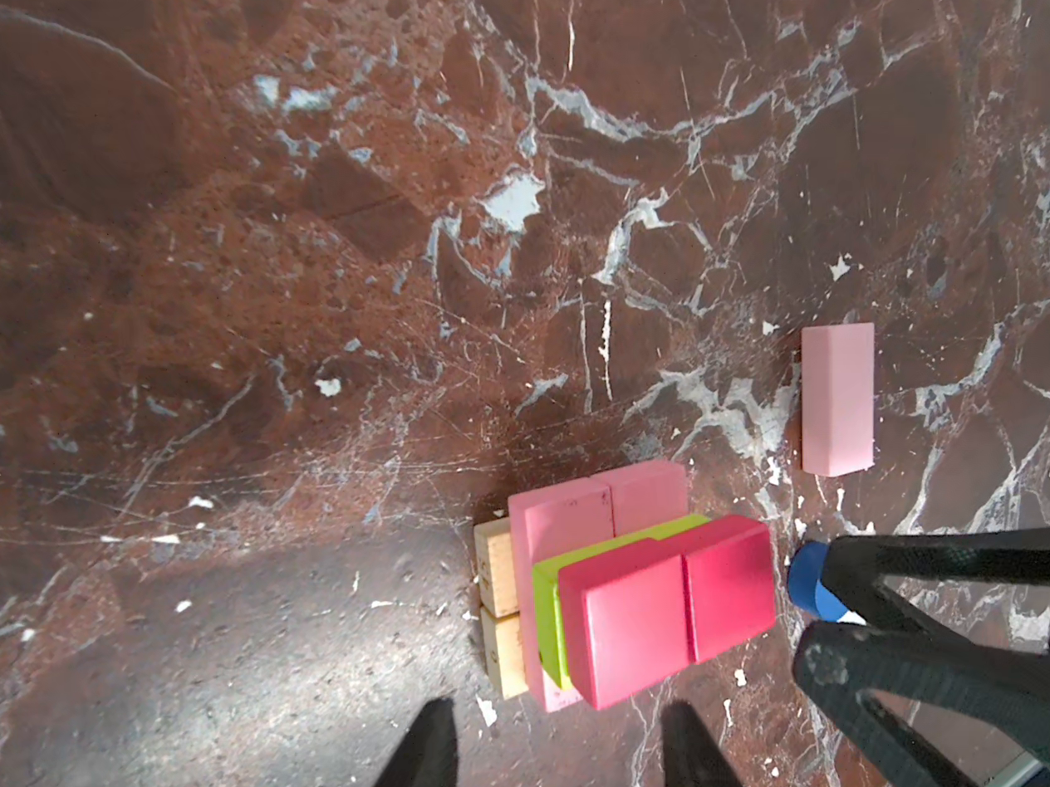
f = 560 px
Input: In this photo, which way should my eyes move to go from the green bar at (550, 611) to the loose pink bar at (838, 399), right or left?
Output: right
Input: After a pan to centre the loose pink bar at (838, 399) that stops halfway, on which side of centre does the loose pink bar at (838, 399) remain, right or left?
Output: right
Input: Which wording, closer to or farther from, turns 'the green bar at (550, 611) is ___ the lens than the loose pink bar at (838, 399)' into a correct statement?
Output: closer to
